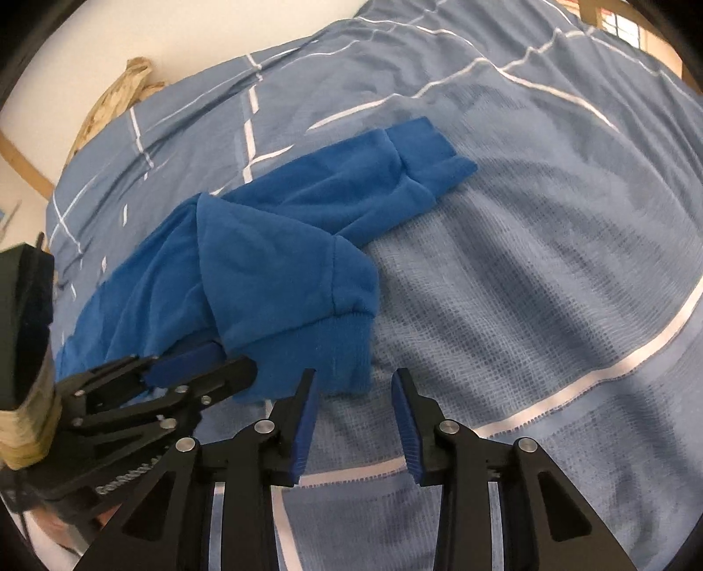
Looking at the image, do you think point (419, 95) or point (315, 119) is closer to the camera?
point (419, 95)

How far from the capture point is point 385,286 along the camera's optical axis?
147 mm

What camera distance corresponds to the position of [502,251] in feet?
0.394

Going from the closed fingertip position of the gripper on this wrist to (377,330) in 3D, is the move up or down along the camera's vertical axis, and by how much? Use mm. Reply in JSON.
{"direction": "up", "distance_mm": 21}

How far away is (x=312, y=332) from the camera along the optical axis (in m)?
0.139

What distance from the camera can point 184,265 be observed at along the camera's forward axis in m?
0.194

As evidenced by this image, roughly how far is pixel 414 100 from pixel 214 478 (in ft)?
0.981

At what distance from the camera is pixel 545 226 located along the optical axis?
0.368 feet

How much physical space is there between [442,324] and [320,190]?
0.417ft

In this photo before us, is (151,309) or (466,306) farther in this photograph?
(151,309)

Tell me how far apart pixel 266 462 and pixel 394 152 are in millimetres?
187

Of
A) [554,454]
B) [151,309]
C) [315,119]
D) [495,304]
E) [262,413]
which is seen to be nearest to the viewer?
[554,454]

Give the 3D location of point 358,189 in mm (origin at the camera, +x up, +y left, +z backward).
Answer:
(74, -4, -170)

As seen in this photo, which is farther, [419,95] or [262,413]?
[419,95]

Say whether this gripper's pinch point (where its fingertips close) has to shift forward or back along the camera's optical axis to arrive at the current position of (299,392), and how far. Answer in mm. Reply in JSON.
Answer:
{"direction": "back", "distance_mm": 32}

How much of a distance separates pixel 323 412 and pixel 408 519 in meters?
0.069

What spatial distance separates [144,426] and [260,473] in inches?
2.36

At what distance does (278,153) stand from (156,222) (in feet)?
0.622

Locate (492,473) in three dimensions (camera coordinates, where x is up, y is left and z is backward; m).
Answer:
(-0.052, -0.042, -0.062)

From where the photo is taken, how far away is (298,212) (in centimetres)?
18.5

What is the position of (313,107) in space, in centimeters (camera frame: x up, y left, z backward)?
(22.0, 4.4, -24.8)

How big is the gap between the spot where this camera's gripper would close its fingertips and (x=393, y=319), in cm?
3.4

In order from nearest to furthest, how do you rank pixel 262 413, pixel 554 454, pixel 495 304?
pixel 554 454 < pixel 495 304 < pixel 262 413

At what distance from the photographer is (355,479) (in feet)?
0.355

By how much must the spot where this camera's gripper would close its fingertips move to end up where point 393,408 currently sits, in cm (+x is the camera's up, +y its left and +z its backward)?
(-1.3, -1.8, 1.1)

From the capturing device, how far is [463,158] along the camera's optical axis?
5.71 inches

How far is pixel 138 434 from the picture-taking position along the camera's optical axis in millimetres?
68
